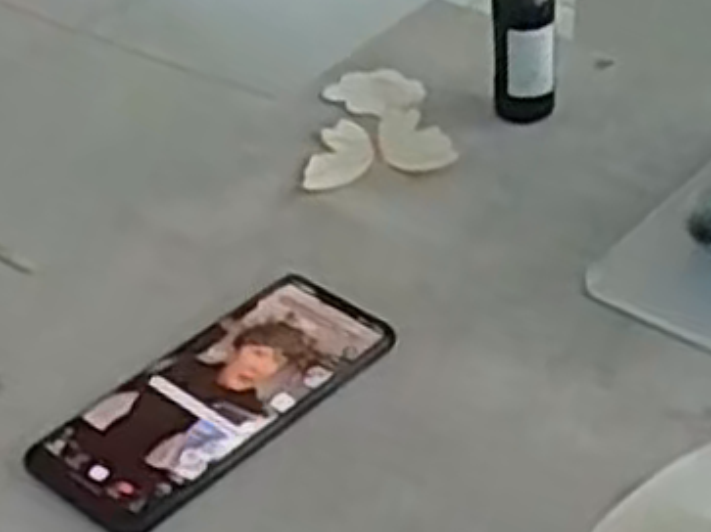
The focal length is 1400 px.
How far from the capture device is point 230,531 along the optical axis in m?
0.56

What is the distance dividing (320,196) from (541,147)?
5.00 inches

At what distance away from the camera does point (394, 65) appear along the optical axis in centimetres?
85.6

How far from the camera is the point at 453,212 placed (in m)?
0.74

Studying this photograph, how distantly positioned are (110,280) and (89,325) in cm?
4.3

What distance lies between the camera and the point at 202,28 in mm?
2084

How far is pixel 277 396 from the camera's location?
0.62m

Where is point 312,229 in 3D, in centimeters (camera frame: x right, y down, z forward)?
(-2.1, -1.8, 73.6)

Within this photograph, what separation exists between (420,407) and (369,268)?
0.12m

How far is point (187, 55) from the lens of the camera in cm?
206.5

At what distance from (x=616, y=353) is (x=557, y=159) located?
164 millimetres

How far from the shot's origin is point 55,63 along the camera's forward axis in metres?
2.05

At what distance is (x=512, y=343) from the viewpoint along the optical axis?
64.7 centimetres

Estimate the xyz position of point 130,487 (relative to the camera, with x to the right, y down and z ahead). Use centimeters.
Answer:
(-9.0, 9.1, 58.1)

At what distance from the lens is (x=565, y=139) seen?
77.9 centimetres

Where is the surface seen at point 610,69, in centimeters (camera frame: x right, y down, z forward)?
(15.4, -11.8, 83.5)

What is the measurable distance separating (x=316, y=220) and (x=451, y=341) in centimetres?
12.7
